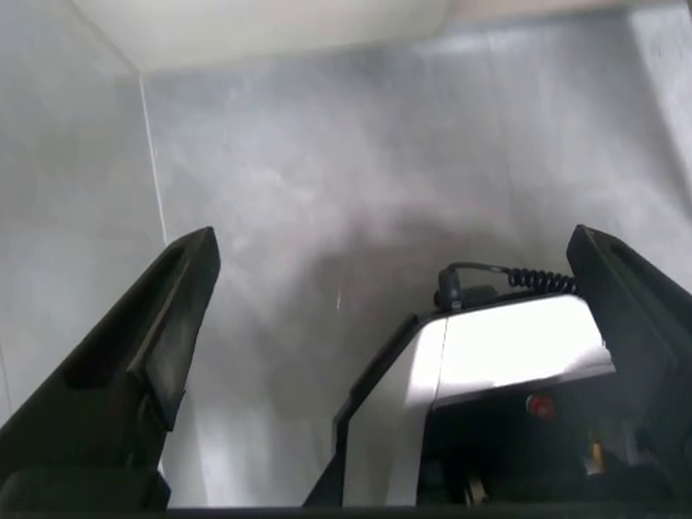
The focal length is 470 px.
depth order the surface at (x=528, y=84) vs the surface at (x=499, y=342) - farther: surface at (x=528, y=84)
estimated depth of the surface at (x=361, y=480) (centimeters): 50.7
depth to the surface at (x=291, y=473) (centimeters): 78.1
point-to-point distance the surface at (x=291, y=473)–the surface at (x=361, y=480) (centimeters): 31.6
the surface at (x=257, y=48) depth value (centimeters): 61.3
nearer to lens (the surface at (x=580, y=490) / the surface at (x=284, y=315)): surface at (x=580, y=490)
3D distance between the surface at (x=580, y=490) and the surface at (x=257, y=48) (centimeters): 66.9
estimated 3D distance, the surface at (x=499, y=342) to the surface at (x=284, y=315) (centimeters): 36.4
